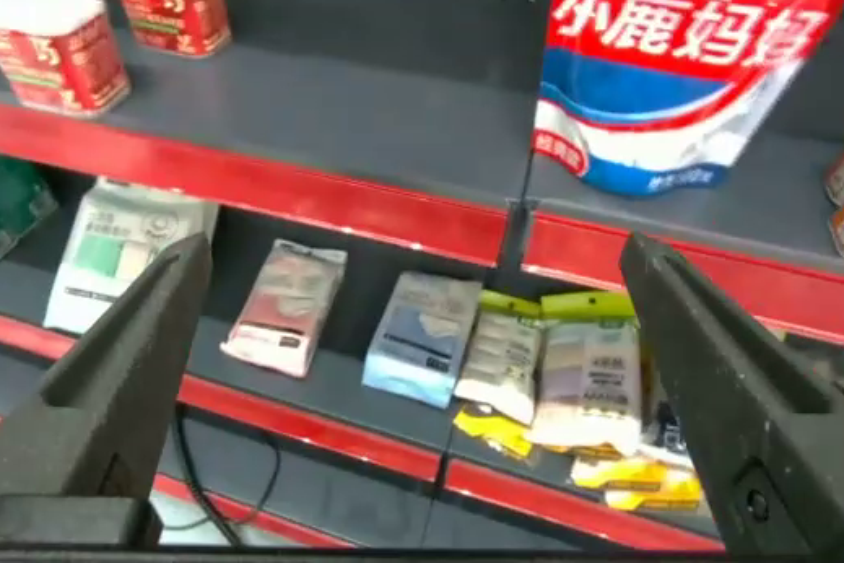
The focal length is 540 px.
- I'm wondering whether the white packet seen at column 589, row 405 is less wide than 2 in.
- no
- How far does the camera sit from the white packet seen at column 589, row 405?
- 24 in
